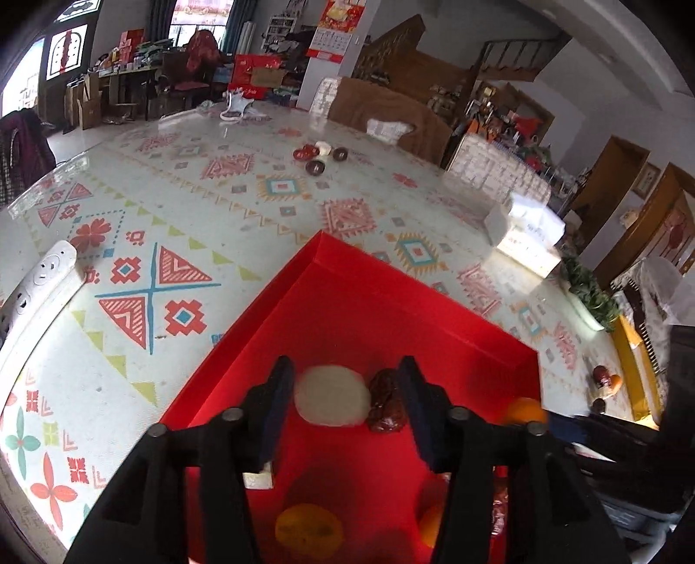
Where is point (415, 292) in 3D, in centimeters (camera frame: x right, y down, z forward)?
(5.7, 0.0, 21.4)

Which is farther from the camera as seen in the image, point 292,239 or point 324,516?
point 292,239

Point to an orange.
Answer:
(309, 529)

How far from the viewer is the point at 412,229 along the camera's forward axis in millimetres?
334

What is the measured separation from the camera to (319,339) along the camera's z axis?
0.186 metres

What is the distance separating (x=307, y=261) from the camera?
0.716ft

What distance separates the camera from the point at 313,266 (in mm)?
229

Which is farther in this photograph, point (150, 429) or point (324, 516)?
point (324, 516)

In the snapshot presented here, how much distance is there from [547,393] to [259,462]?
0.306m

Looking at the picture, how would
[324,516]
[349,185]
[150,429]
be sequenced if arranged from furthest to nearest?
[349,185]
[324,516]
[150,429]

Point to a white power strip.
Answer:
[44,278]

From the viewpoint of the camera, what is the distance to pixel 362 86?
678mm

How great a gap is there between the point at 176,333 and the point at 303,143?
0.416 m

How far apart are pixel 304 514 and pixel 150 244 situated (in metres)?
0.237

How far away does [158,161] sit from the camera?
280mm

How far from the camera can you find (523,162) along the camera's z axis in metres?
2.097

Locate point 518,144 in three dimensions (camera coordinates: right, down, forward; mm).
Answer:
(1921, -1661, 2191)

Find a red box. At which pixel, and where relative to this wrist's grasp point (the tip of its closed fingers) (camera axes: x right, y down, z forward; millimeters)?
[369,278], offset (19, -47, 92)

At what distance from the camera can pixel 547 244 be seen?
36.8cm

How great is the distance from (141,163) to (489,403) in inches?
20.08

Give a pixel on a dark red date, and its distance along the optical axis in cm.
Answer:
(387, 404), 14.6 cm
